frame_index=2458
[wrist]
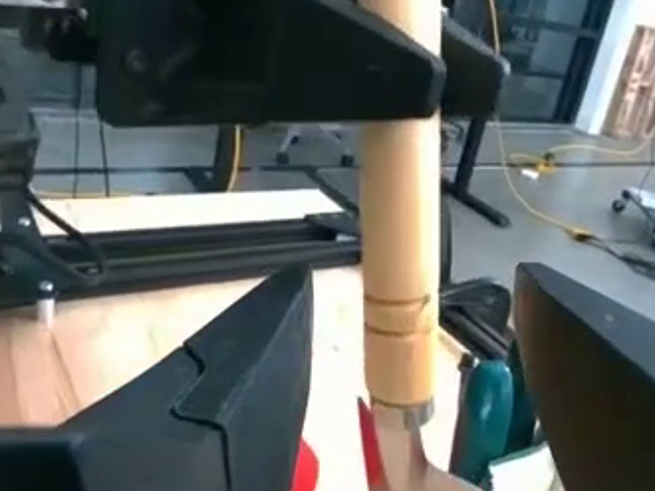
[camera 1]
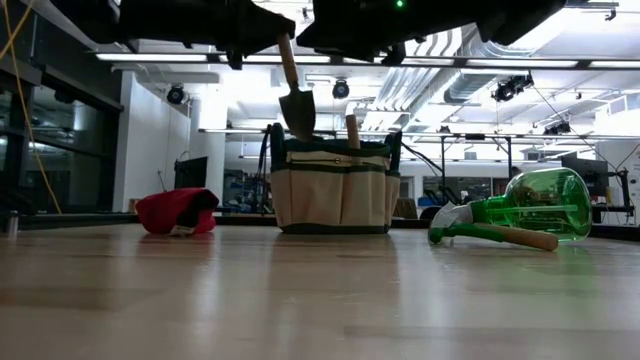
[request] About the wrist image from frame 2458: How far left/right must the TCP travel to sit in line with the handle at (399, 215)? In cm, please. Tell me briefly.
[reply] It comes to 0.3 centimetres to the left.
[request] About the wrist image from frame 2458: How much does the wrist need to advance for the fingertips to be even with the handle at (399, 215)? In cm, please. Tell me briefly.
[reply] 3.0 centimetres ahead.
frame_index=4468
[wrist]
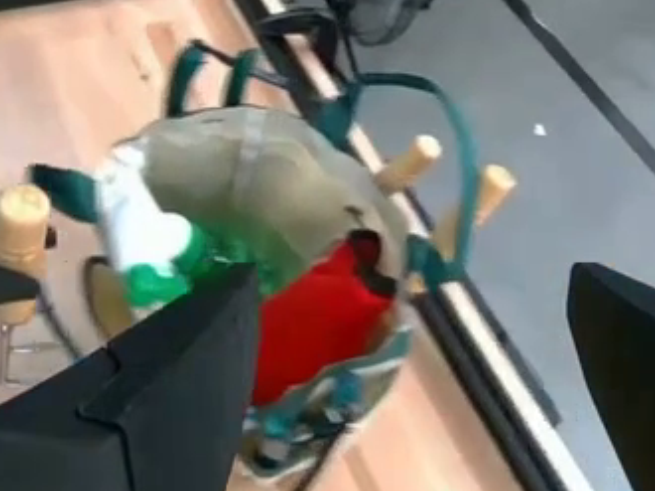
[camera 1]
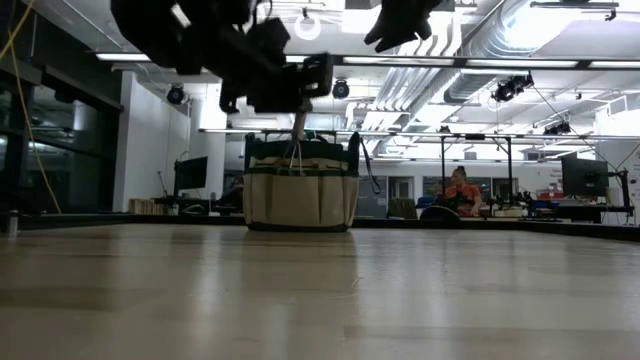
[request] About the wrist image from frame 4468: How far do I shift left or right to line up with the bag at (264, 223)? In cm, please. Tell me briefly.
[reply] Just about 7.6 centimetres to the left.
